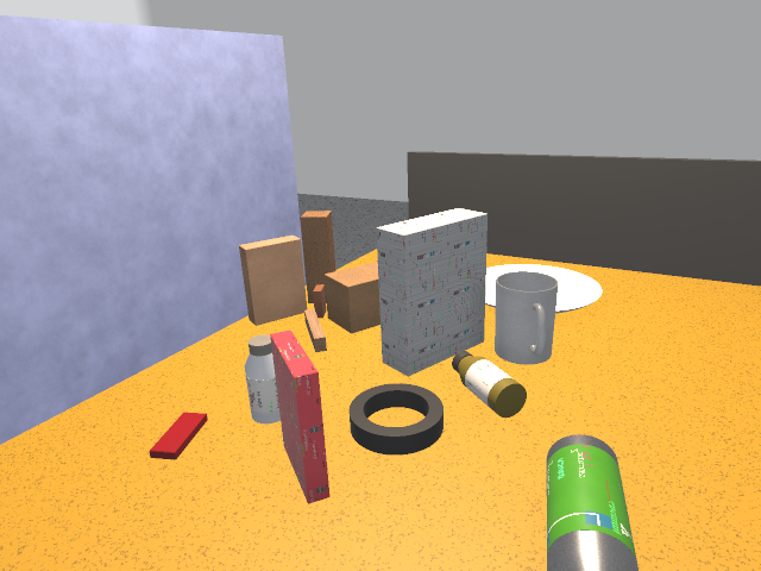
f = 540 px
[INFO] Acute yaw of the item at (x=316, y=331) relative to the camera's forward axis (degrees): 14
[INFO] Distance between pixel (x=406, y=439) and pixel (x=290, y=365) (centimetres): 16.6
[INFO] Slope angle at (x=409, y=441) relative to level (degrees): 89
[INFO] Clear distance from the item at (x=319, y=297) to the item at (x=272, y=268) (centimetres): 1.9
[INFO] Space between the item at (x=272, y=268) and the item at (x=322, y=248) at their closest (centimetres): 1.9
